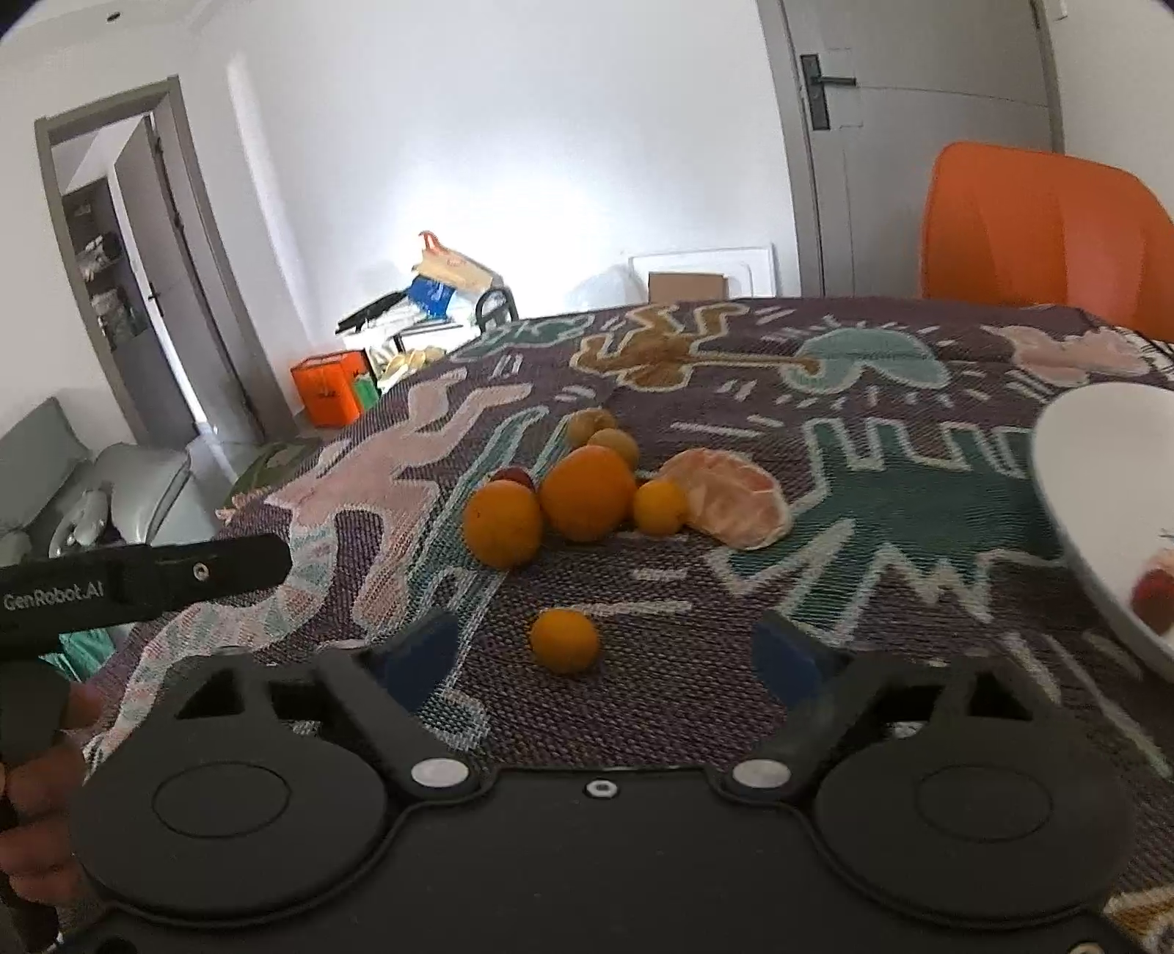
Operator: As the camera sees it, how much left or right, up or down, and forward or back does the patterned cloth at column 890, row 419 need to travel to get to the peeled orange segment at column 735, row 501? Answer in inches.
Robot: Left by 4.1 inches, down by 1.7 inches, back by 1.8 inches.
Operator: Given a maximum jaw aperture of 0.9 inches, is the peeled orange segment at column 735, row 501 too wide to be grasped between the jaws? Write 1 for yes and 0 for no.
Robot: 1
